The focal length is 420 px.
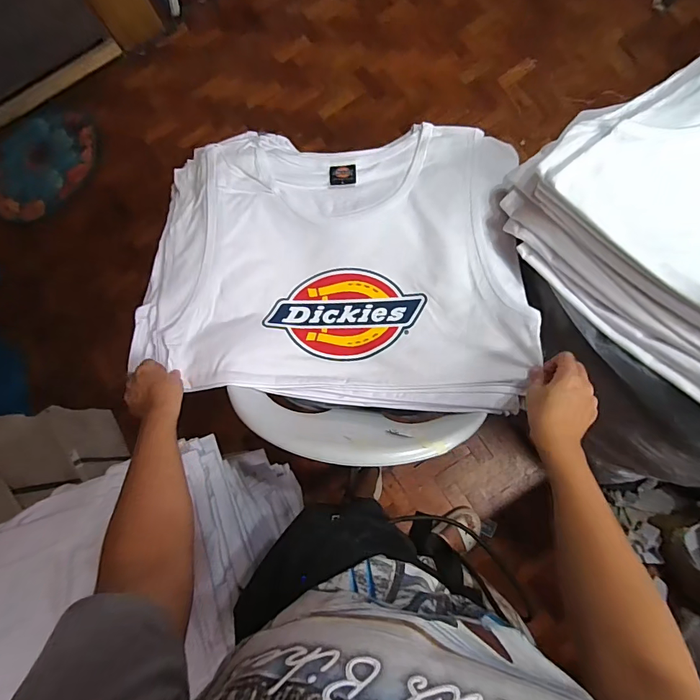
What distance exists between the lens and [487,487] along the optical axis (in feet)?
3.935

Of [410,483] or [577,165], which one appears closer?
[577,165]

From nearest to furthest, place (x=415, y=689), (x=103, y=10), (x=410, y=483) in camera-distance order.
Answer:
(x=415, y=689)
(x=410, y=483)
(x=103, y=10)

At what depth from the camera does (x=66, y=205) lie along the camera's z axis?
1.398m

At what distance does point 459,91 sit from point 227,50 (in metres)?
0.841

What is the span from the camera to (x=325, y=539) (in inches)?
15.55

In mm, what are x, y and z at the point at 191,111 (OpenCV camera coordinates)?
(-546, -824, 1438)

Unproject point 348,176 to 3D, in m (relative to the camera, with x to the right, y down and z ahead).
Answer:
(-0.002, -0.264, 0.633)

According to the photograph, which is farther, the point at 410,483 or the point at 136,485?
the point at 410,483

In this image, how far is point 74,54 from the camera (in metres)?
1.487

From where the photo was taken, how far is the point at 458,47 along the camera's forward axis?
142.2cm

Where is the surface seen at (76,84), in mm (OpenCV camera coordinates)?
(-974, -946, 1485)

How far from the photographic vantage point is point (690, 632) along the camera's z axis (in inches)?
41.45

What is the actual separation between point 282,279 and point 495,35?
1.380 meters

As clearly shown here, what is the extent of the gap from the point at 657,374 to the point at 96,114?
71.04 inches

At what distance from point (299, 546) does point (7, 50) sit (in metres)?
1.898

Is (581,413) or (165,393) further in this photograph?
(165,393)

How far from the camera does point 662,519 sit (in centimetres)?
108.8

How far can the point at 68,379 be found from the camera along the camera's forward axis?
1247mm

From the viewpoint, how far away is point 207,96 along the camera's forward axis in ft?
4.787

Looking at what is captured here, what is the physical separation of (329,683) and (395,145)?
0.644 metres

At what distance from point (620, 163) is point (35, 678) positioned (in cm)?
64.2

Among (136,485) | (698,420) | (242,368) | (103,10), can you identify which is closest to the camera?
(136,485)
